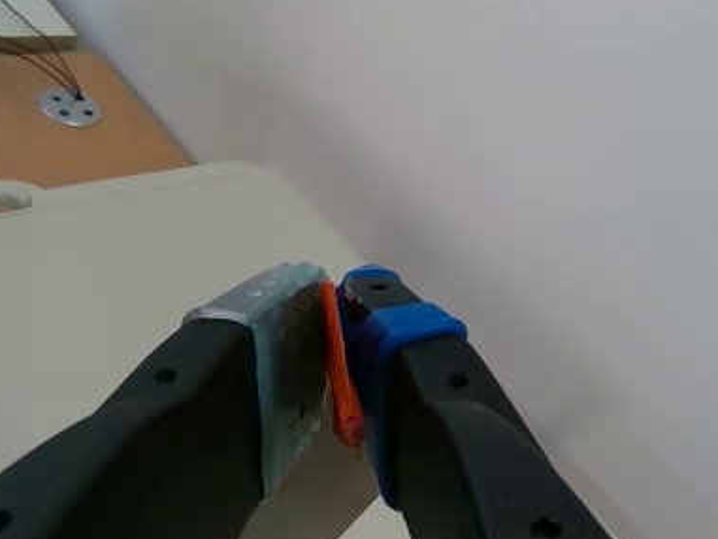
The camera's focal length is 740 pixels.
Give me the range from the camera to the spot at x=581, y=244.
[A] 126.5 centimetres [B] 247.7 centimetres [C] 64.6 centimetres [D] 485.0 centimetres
C
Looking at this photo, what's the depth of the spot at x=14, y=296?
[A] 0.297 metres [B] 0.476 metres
B
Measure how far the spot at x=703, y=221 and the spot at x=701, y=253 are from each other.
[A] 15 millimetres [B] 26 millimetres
B
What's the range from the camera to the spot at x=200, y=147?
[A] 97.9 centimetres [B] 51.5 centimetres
A
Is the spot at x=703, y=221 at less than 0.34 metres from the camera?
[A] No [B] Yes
A
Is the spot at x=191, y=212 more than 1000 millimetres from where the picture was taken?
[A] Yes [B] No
B
